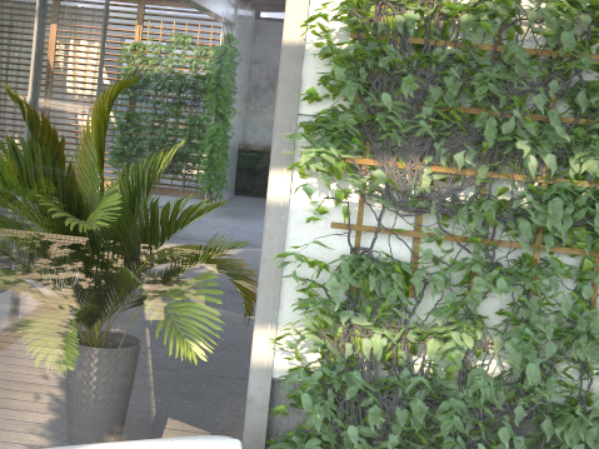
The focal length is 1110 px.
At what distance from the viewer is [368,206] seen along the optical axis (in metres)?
3.91

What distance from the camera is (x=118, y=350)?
4.04m

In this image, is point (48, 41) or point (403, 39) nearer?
point (403, 39)

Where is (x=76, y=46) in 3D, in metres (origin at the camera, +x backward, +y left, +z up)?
(-3.93, 0.80, 0.64)

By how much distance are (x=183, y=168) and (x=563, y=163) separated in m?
1.32

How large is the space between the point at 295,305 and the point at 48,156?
1.04m

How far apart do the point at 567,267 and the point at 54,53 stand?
6.43 feet

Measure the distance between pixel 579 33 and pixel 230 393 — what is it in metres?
1.76

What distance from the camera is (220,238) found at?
3.97 meters

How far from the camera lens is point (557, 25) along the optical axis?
3.55 metres

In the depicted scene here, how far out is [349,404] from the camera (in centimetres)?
384

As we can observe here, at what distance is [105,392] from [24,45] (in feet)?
4.22

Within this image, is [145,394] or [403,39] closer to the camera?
[403,39]

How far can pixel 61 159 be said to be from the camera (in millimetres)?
3980

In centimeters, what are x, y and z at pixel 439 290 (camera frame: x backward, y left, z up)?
(-373, -46, -22)

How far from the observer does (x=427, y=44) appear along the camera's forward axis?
369cm

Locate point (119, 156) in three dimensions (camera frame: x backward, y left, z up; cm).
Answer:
(-396, 65, 24)

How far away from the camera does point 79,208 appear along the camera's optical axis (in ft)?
13.1

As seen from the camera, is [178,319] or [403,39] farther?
[178,319]

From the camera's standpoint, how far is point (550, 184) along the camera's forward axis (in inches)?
147

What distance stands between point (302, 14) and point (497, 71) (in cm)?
70
